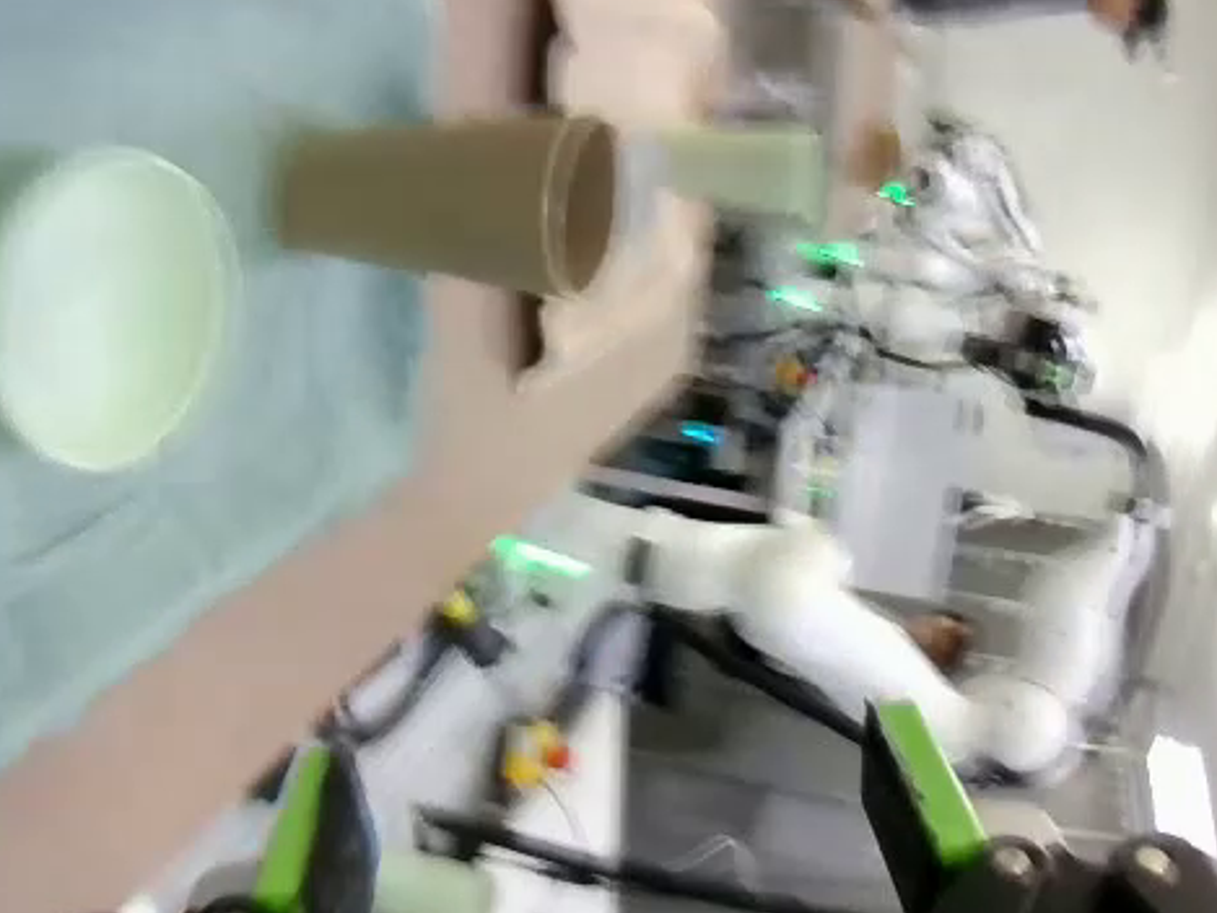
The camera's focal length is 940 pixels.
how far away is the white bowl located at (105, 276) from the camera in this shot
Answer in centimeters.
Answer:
33.3
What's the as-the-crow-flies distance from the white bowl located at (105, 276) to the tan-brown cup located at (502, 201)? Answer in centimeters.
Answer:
17.2
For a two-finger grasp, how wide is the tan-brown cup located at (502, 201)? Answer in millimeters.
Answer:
68
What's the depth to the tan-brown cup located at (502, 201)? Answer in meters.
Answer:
0.382
